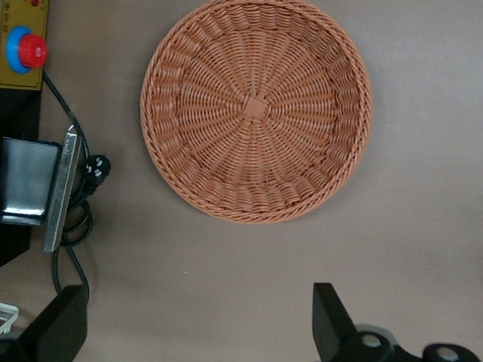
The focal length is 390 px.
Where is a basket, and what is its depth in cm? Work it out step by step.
Pixel: (255, 104)
Edge pixels: (140, 107), (371, 107)
Apparent size = 371 − 140 = 231 px
Real size ≈ 29.2 cm
Depth = focal length × real size ÷ apparent size = 390 × 29.2 ÷ 231 = 49.3 cm
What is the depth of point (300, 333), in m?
0.570
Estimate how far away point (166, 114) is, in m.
0.524
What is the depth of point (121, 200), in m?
0.559
